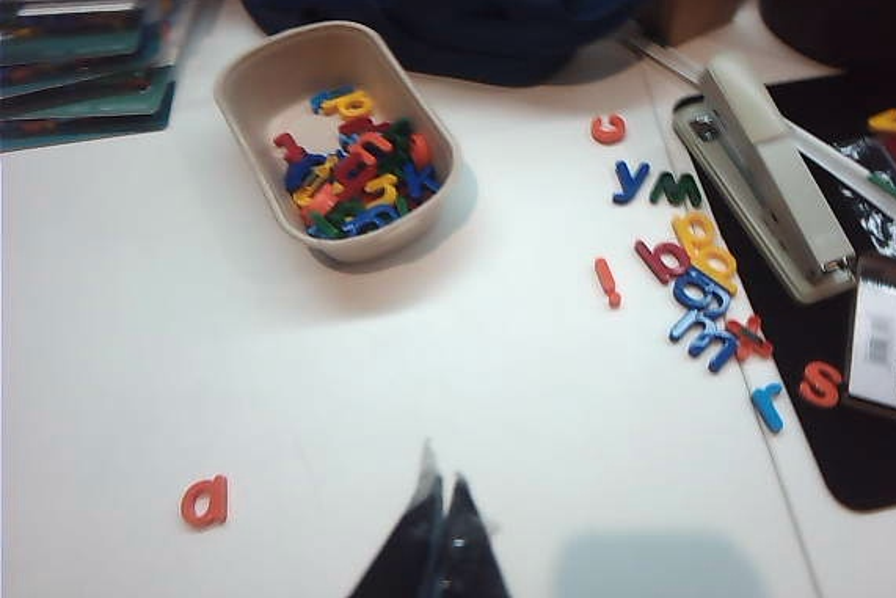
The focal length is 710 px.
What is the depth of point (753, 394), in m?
0.380
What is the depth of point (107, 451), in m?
0.382
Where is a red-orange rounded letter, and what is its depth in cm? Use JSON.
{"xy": [206, 499], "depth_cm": 36.5}
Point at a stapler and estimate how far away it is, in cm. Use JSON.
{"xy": [775, 182], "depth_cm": 40.9}
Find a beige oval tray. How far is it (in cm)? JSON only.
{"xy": [259, 80], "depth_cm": 49.4}
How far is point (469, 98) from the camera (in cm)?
52.4
